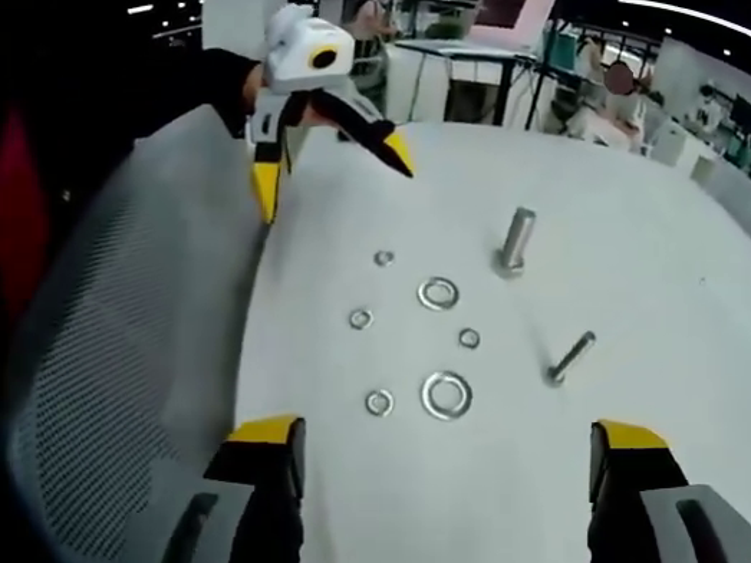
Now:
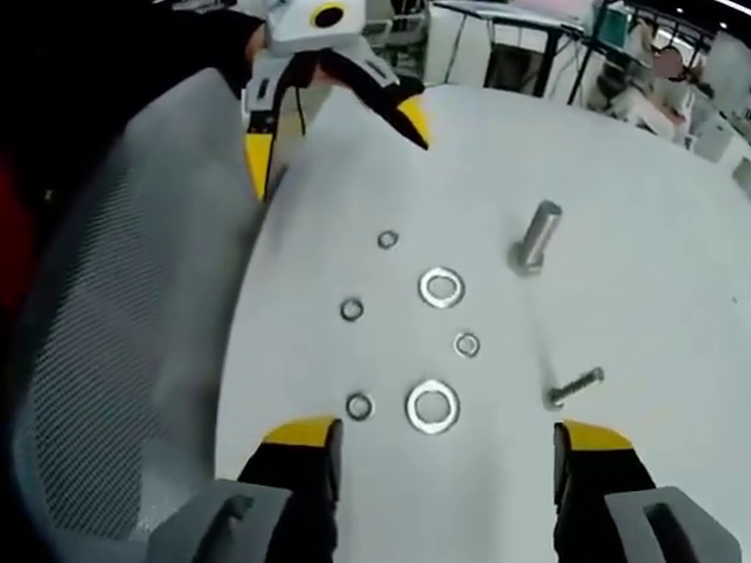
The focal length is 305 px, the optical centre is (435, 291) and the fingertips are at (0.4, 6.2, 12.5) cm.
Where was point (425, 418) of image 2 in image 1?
[440, 406]
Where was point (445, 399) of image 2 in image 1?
[457, 388]
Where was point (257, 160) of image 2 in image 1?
[266, 185]
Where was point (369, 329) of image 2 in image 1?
[378, 334]
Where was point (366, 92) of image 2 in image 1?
[355, 128]
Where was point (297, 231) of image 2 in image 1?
[297, 258]
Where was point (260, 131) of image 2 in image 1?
[267, 160]
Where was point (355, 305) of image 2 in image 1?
[362, 314]
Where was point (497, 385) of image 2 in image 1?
[501, 372]
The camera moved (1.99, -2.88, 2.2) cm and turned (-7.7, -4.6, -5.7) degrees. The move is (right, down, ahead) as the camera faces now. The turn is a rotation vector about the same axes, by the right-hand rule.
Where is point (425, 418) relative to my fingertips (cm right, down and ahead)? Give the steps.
Match in image 1: (440, 406)
Lens distortion: small
Without the rotation = (440, 406) rotated by (7.7, 4.6, 5.7) degrees = (455, 363)
Parallax in y = 363 - 418 = -55 px
Pixels from centre = 363 - 291 = 72 px
Depth = (focal length * move down - pixels from centre * move ahead) / parallax = (305 * (-2.88) - 72 * 2.2) / (-55) = (-878.4 - 158.4) / (-55) = -1036.8 / (-55) = 18.9 cm
Right of the camera ≈ -0.6 cm
Down from the camera ≈ 8.4 cm
From the fingertips = (right, down, depth) - fingertips = (-0.6, 8.4, 18.9) - (0.4, 6.2, 12.5) = (-1.0, 2.2, 6.4) cm
Between the fingers? no
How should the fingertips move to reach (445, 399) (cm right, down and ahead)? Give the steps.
Match in image 1: (457, 388)
Lens distortion: small
Without the rotation = (457, 388) rotated by (7.7, 4.6, 5.7) degrees = (473, 348)
Parallax in y = 348 - 399 = -51 px
Pixels from centre = 348 - 291 = 57 px
Depth = (focal length * move down - pixels from centre * move ahead) / parallax = (305 * (-2.88) - 57 * 2.2) / (-51) = (-878.4 - 125.4) / (-51) = -1003.8 / (-51) = 19.7 cm
Right of the camera ≈ 0.7 cm
Down from the camera ≈ 7.3 cm
From the fingertips = (right, down, depth) - fingertips = (0.7, 7.3, 19.7) - (0.4, 6.2, 12.5) = (0.3, 1.1, 7.2) cm
Between the fingers? no
